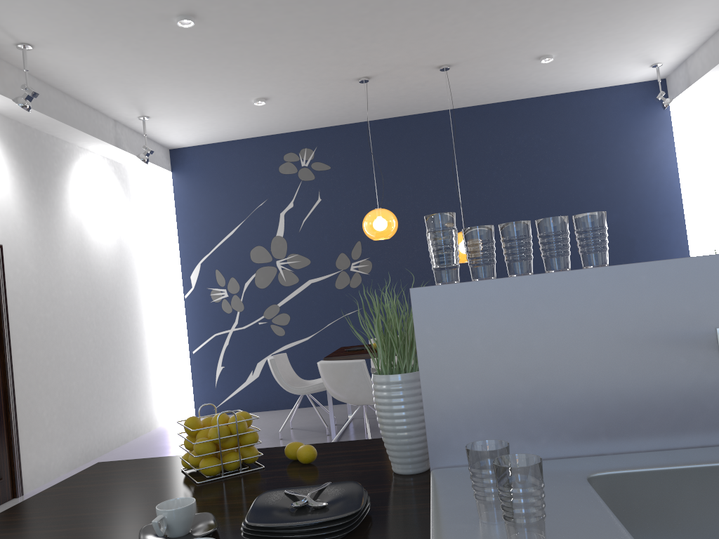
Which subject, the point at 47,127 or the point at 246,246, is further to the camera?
the point at 246,246

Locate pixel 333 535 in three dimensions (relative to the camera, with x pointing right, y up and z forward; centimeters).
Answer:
(-5, -48, 112)

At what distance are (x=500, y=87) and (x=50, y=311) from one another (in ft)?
17.3

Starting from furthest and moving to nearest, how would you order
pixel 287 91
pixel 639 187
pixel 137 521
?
1. pixel 639 187
2. pixel 287 91
3. pixel 137 521

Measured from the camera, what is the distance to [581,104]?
7.56m

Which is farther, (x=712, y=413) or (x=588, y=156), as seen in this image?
(x=588, y=156)

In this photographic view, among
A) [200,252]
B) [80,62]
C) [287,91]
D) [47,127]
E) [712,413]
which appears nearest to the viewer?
[712,413]

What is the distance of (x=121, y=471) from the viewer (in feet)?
6.13

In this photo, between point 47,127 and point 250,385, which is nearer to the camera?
point 47,127

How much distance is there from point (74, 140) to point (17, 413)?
275 cm

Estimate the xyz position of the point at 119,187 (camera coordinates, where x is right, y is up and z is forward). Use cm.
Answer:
(-282, 96, 730)

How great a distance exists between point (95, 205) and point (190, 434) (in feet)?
18.6

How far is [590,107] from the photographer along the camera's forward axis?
754 centimetres

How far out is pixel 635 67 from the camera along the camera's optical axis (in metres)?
6.93

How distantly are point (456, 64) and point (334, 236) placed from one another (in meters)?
2.65

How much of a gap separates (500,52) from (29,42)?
13.5 feet

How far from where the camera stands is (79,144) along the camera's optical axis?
6488mm

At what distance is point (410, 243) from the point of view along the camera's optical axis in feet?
25.4

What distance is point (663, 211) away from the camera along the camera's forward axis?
740 cm

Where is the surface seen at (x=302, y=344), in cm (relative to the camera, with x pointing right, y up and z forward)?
(-71, -94, 785)

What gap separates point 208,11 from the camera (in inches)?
180

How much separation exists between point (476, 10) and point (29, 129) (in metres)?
4.12

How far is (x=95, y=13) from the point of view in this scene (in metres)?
4.41
